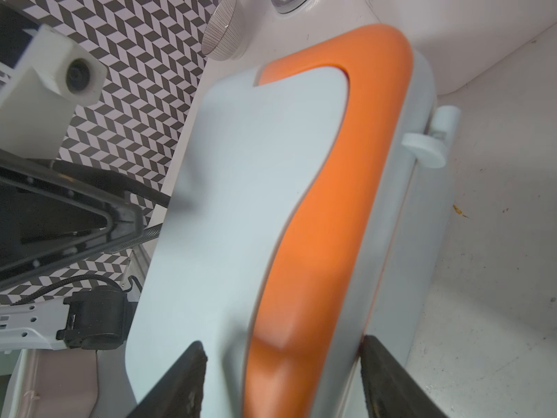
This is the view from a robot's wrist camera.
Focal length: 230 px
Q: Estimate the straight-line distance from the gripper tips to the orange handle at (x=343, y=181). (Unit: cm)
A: 6.9 cm.
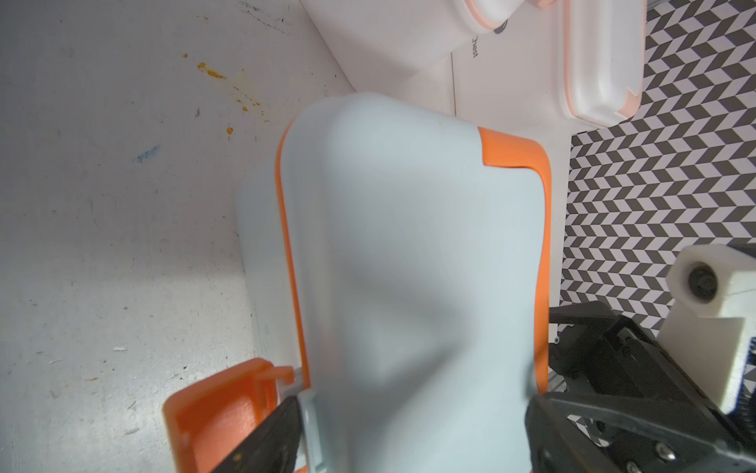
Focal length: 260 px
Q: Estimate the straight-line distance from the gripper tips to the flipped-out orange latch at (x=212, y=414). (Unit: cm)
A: 6.3 cm.
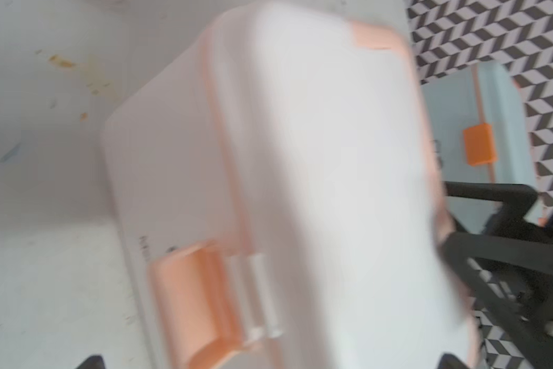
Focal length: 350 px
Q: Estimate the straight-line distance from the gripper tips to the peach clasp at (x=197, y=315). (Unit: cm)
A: 4.8 cm.
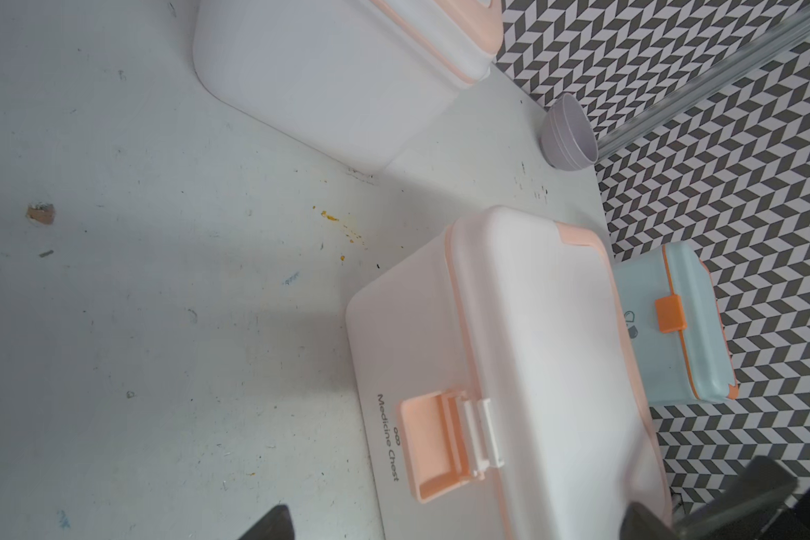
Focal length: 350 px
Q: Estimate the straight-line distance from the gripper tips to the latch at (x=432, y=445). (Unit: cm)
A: 7.8 cm.
